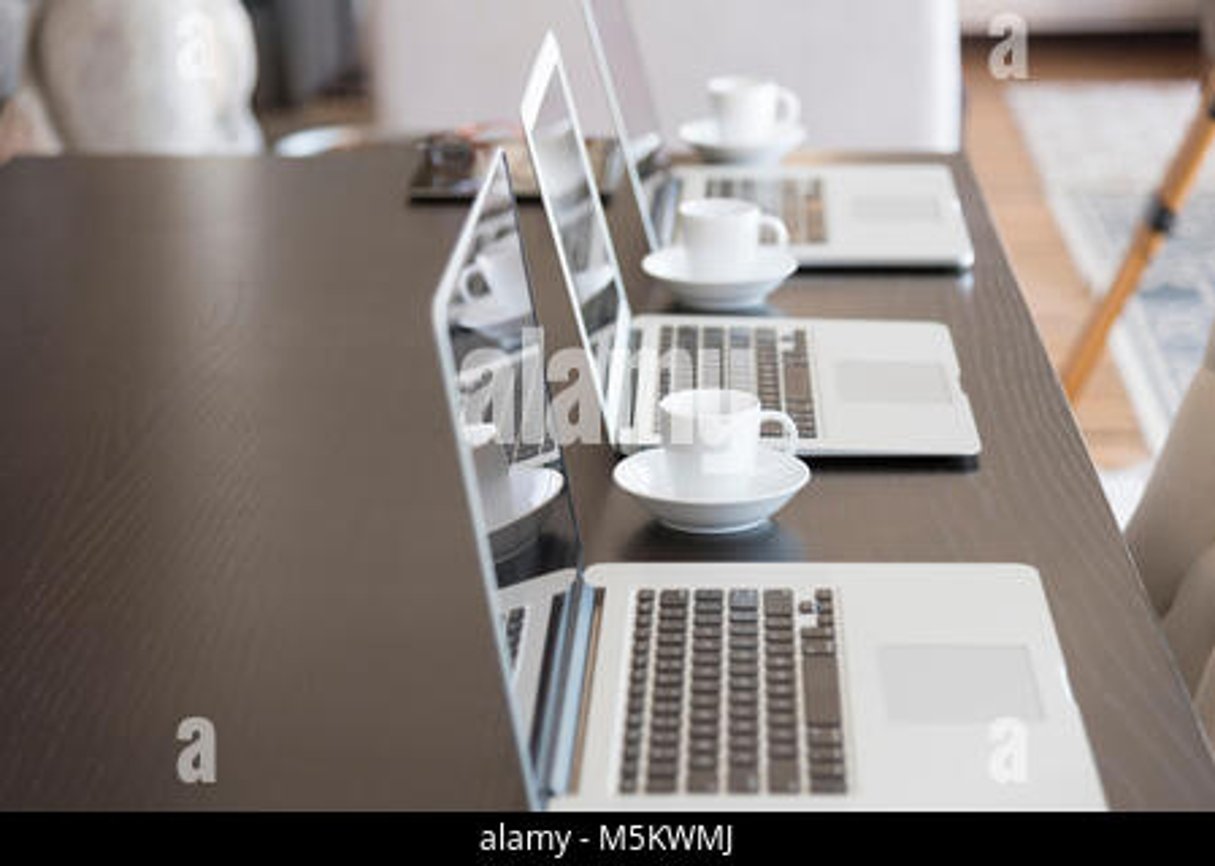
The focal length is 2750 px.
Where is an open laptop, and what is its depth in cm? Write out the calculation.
Position in the image: (764, 664)
Opposite edges: (445, 577), (1099, 783)
Apparent size = sqrt((1099 - 445)**2 + (783 - 577)**2) = 686 px
Actual size ~ 34.5 cm
Distance from the camera = focal length * actual size / apparent size = 2750 * 34.5 / 686 = 138.3 cm
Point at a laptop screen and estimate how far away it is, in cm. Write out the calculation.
Position in the image: (510, 461)
Opposite edges: (493, 158), (547, 775)
Apparent size = sqrt((547 - 493)**2 + (775 - 158)**2) = 619 px
Actual size ~ 31.6 cm
Distance from the camera = focal length * actual size / apparent size = 2750 * 31.6 / 619 = 140.4 cm
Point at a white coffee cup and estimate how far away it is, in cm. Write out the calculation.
Position in the image: (715, 439)
Opposite edges: (667, 447), (794, 426)
Apparent size = sqrt((794 - 667)**2 + (447 - 426)**2) = 129 px
Actual size ~ 7.3 cm
Distance from the camera = focal length * actual size / apparent size = 2750 * 7.3 / 129 = 155.6 cm
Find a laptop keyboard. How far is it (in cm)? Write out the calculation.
Position in the image: (734, 694)
Opposite edges: (629, 699), (837, 688)
Apparent size = sqrt((837 - 629)**2 + (699 - 688)**2) = 208 px
Actual size ~ 10.4 cm
Distance from the camera = focal length * actual size / apparent size = 2750 * 10.4 / 208 = 137.5 cm
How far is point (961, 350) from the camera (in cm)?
187.4
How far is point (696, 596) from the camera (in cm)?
147.9
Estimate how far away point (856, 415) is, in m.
1.732
